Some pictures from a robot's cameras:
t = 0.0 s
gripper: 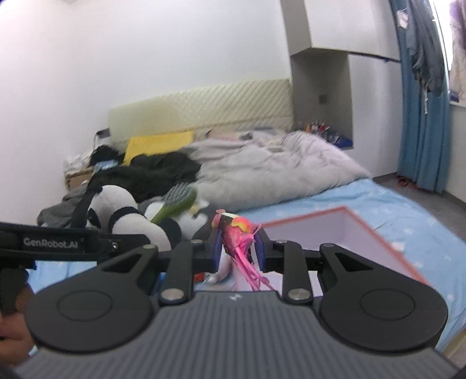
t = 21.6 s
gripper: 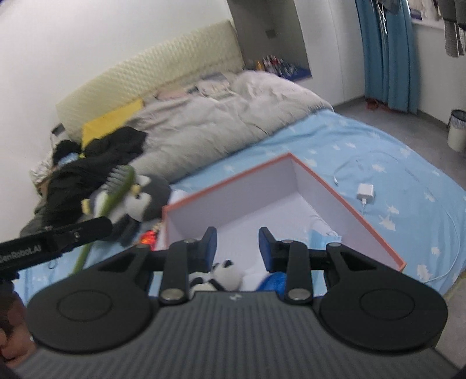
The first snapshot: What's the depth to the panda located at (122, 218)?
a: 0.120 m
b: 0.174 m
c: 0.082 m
b

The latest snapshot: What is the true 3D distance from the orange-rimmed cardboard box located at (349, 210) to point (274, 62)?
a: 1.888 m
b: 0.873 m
a

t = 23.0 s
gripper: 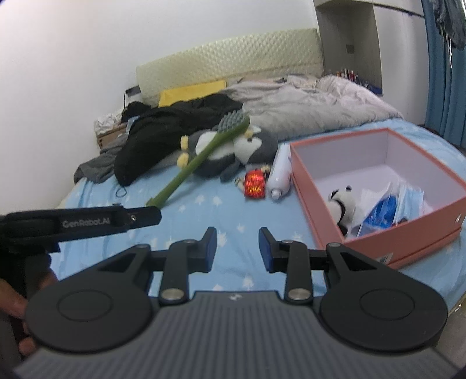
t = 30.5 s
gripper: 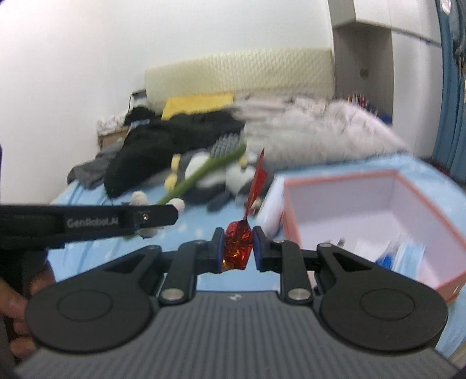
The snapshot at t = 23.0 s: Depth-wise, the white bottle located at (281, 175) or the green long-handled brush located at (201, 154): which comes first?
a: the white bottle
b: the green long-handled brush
a

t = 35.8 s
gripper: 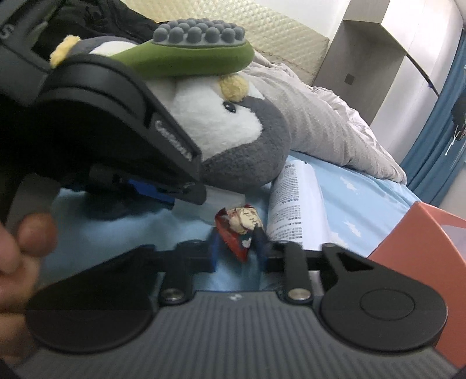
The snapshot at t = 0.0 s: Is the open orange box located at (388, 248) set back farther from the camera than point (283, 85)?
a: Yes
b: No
b

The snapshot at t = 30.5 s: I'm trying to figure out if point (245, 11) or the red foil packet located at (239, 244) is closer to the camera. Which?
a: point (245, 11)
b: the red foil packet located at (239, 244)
b

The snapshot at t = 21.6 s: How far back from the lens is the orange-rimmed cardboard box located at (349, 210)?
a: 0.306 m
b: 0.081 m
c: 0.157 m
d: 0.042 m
a

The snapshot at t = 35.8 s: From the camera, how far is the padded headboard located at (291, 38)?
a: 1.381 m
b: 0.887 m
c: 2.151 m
a

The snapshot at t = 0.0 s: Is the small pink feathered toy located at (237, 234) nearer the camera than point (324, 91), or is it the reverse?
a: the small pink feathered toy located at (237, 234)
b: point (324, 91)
a

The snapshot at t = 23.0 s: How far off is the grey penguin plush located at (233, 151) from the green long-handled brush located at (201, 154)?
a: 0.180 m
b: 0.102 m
b

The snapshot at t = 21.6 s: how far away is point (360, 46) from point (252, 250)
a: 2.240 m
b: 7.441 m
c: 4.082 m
a

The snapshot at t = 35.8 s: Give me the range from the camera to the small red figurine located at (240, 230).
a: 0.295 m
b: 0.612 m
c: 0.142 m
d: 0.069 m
c

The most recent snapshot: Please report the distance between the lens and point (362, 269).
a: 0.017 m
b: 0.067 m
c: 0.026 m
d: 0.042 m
b

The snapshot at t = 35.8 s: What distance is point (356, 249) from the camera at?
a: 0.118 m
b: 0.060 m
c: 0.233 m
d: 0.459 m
c

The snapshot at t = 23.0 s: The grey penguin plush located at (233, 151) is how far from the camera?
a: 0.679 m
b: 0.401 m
a

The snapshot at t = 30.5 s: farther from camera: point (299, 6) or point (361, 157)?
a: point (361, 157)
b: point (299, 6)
b

